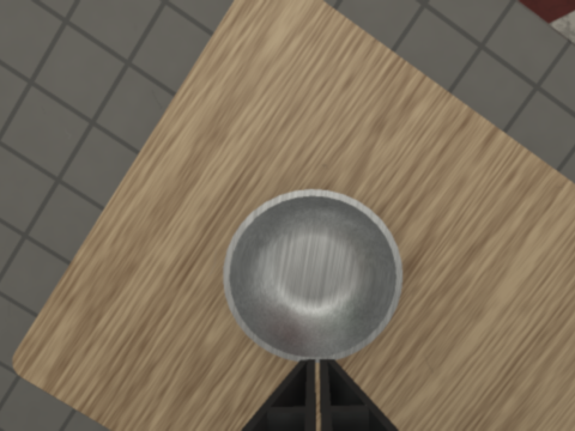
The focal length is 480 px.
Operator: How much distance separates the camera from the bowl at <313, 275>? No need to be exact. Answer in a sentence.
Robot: The distance between the lens and the bowl at <313, 275> is 247mm.
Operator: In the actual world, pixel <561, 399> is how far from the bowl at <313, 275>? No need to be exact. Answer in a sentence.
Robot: Measured in 3D, the distance from pixel <561, 399> to the bowl at <313, 275> is 155mm.
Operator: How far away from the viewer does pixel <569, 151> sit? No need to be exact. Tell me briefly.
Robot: Judging by eye, pixel <569, 151> is 235mm from the camera.
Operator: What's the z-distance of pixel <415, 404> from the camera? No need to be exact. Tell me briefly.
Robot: Judging by eye, pixel <415, 404> is 260mm from the camera.
